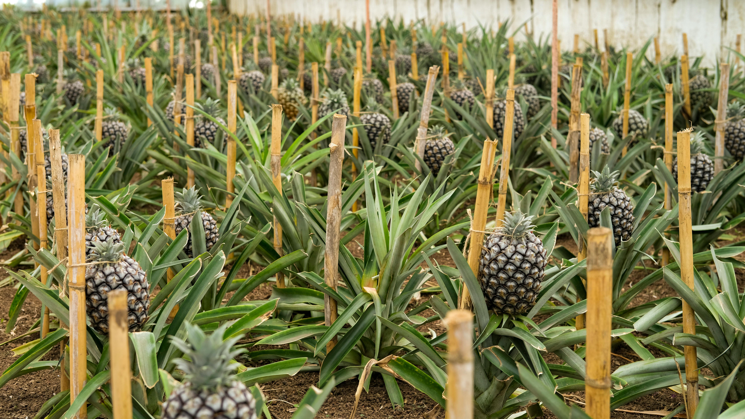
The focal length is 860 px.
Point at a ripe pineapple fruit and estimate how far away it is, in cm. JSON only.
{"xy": [512, 266], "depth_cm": 168.1}
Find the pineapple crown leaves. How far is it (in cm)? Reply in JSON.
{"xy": [207, 358], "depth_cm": 123.5}
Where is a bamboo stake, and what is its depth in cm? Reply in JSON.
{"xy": [333, 221], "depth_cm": 186.6}
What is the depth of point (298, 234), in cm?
223.0
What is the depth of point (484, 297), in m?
1.75
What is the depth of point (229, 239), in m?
1.98
